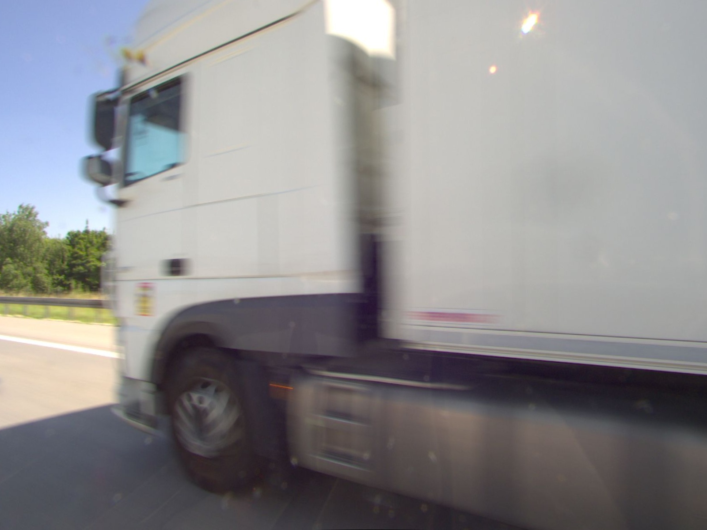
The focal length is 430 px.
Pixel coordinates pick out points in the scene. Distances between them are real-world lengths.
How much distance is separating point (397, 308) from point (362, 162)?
79cm

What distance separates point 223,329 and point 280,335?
578 mm

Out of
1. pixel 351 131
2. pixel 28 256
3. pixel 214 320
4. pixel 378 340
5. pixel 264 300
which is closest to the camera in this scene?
pixel 378 340

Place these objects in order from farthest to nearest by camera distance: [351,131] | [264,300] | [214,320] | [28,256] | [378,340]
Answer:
[28,256] > [214,320] > [264,300] > [351,131] > [378,340]

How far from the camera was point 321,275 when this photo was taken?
2.45 meters

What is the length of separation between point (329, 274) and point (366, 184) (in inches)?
20.7

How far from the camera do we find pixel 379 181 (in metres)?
2.27

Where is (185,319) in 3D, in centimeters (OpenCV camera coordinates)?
(-121, 38, 318)

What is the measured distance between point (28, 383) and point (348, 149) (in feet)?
21.3

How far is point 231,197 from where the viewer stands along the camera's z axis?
2.90 metres

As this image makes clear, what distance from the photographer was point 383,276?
224 cm

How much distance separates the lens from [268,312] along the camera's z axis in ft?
8.75

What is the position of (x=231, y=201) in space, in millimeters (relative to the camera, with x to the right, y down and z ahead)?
(-806, -405, 2913)

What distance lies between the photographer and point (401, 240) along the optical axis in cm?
220

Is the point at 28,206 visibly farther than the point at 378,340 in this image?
Yes

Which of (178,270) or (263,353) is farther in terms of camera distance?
(178,270)

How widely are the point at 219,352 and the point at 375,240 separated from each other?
136cm

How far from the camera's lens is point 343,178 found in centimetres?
241

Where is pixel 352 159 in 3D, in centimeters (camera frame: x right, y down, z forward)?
(-1, -55, 238)

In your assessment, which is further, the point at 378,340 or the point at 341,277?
the point at 341,277

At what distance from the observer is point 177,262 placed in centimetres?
313

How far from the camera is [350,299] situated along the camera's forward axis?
2.33m

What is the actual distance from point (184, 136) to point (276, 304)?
124 centimetres
